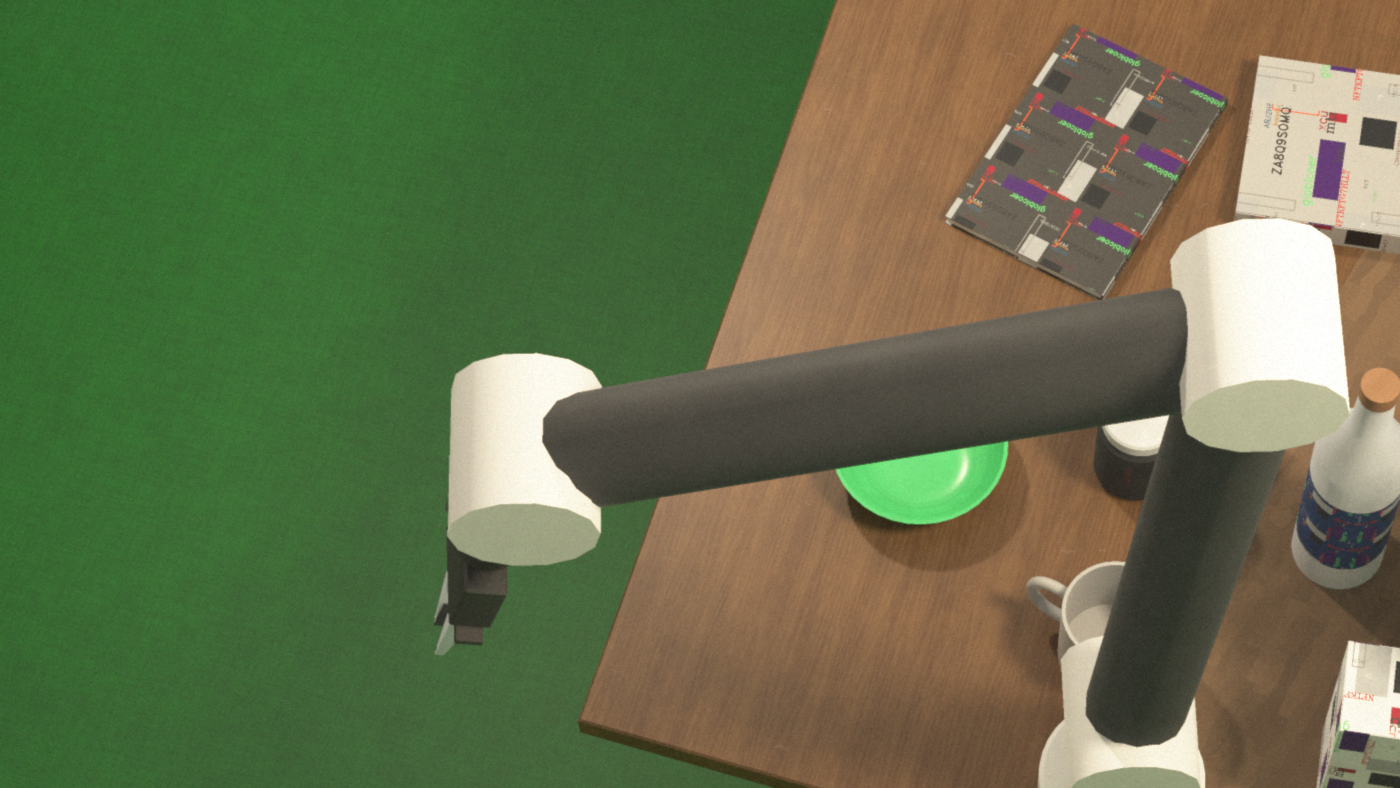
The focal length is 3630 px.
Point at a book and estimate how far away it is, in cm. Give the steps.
Pixel: (1086, 162)
Edges: (1013, 114), (1161, 207)
Apparent size = √((1161 - 1013)² + (207 - 114)²) = 175 px
Real size ≈ 15.8 cm
Distance = focal length · real size / apparent size = 3630 · 15.8 / 175 = 327.7 cm
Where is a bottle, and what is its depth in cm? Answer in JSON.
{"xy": [1352, 490], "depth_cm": 285.0}
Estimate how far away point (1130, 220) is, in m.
3.169
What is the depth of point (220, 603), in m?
3.798
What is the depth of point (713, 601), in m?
3.039
